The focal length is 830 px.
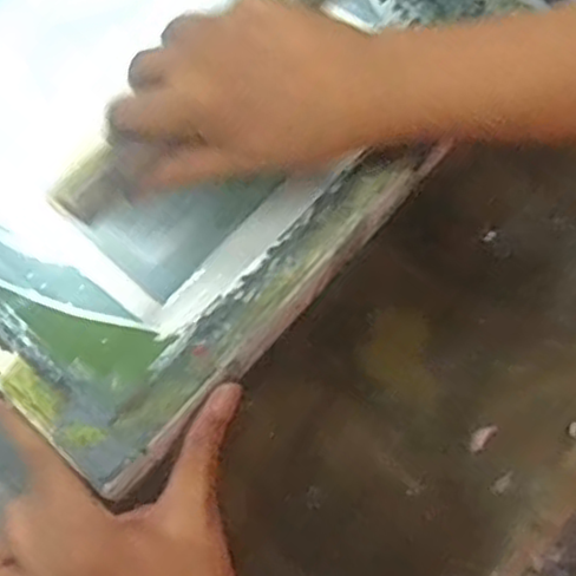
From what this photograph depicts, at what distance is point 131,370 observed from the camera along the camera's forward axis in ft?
1.423

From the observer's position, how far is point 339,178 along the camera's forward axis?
1.383 feet

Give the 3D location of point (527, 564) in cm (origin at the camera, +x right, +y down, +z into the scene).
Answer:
(12.0, 13.9, 44.5)

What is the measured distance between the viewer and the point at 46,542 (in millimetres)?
383

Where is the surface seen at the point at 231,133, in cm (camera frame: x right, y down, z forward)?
(-2.7, -7.5, 39.3)

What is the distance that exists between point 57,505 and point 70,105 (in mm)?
246

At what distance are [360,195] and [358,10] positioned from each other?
15.0 cm

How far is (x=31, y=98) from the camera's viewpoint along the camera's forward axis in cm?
50.2

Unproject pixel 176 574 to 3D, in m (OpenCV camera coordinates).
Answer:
(-0.051, 0.126, 0.380)

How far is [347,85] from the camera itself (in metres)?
0.378

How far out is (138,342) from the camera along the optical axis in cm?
43.9

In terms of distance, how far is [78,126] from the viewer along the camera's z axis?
49.7 centimetres

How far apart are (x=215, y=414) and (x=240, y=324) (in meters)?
0.044

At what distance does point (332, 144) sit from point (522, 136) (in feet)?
0.284

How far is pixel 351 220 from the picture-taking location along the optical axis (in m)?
0.415

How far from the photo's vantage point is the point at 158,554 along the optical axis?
1.241 ft

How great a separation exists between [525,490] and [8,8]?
0.426 m
